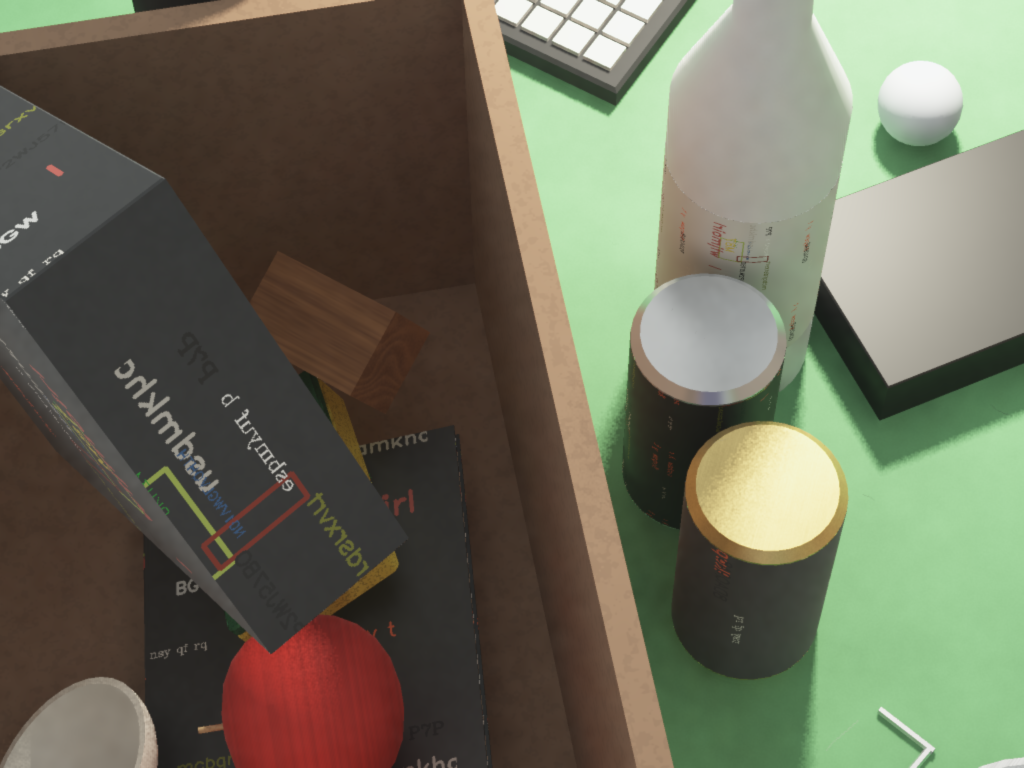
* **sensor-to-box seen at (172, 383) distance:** 72.1 cm
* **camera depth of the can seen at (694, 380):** 92.2 cm
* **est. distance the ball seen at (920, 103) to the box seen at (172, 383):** 51.2 cm
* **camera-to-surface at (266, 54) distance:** 91.9 cm
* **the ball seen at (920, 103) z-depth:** 110.2 cm
